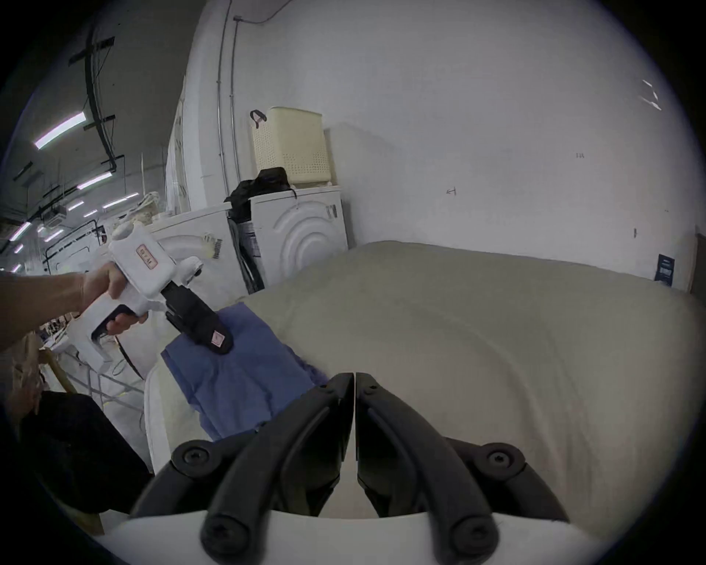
The estimated depth of pixel 305,187 from the camera is 103.9 cm.
Between pixel 327,395 and pixel 347,285, the one closer to the camera is pixel 327,395.
Measured from the camera, pixel 344,379 is 10.1 cm away.
Comparing pixel 338,235 with pixel 500,361, the object at greater depth is pixel 338,235.
The camera's distance to pixel 456,381 comes out to 23.7 cm.
In the real scene, pixel 500,361 and pixel 347,285 are separated by 43.6 cm, point to point.
